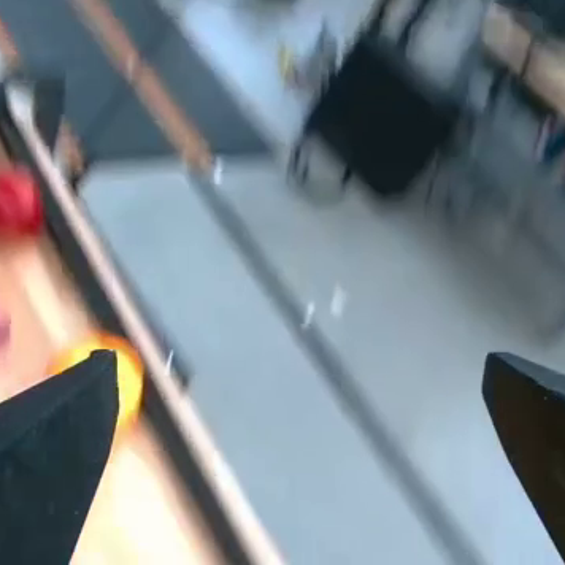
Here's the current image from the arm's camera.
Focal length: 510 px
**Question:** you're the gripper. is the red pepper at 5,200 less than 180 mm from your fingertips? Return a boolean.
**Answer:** False

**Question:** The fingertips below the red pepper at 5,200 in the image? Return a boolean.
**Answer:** True

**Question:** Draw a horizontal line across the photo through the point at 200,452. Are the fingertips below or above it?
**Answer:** Above

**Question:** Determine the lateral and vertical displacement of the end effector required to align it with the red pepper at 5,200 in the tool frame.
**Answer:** Left: 225 mm; down: 31 mm

